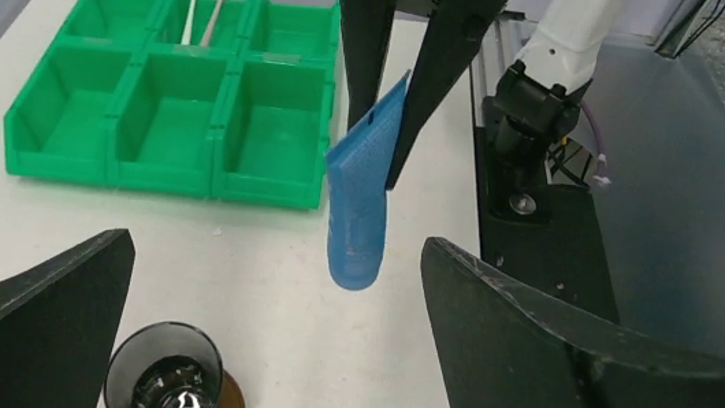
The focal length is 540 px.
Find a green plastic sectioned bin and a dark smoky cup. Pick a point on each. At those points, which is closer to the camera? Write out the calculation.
Green plastic sectioned bin: at (132, 171), depth ≈ 60.0 cm
Dark smoky cup: at (164, 381), depth ≈ 42.6 cm
Comparison: 42.6 < 60.0
Answer: dark smoky cup
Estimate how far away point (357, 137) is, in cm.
18.5
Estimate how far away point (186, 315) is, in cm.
54.2
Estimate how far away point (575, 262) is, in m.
0.584
